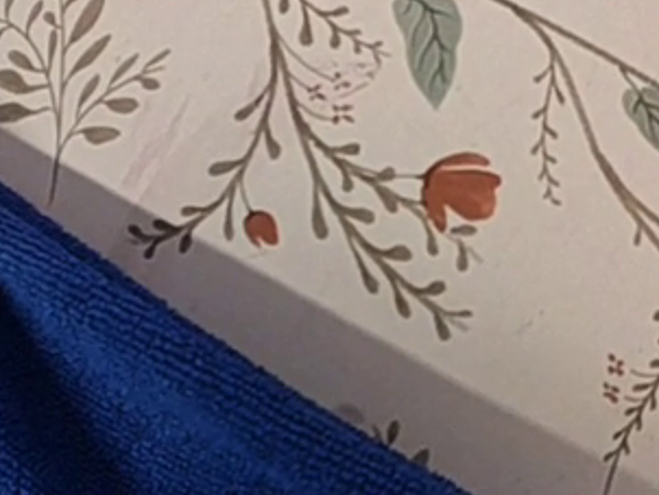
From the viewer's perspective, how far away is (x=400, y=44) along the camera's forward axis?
11.6 cm

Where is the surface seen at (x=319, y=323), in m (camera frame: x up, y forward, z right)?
(-0.011, 0.108, -0.001)

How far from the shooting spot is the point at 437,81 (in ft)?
0.369

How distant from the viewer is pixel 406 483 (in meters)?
0.087

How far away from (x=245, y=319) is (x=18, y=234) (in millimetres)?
38

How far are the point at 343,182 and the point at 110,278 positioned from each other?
1.46 inches

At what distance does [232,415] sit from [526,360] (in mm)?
41

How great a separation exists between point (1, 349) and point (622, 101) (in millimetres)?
101

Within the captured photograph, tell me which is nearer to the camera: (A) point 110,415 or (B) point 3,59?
(A) point 110,415

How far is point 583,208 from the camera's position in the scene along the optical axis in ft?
0.336

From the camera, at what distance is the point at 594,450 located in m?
0.094

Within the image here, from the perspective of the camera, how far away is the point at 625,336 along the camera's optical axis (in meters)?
0.097

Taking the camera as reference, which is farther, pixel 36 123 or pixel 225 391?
pixel 36 123

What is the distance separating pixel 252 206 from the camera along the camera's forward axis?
0.115 metres

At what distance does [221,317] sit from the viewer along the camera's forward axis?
0.112 m

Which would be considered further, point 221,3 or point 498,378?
point 221,3

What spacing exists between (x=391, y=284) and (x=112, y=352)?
0.134 feet

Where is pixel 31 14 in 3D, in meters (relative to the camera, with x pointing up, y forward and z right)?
(0.048, 0.138, -0.060)

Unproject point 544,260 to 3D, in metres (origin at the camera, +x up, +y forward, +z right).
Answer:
(-0.002, 0.102, 0.030)

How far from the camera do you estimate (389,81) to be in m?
0.115
